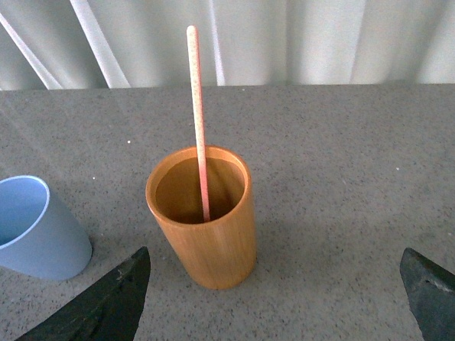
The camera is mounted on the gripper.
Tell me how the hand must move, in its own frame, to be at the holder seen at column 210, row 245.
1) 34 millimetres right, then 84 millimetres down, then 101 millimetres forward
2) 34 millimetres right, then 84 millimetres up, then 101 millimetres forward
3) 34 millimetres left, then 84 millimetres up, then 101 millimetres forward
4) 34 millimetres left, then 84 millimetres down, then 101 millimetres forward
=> 4
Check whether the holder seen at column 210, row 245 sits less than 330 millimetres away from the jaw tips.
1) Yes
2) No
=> 1
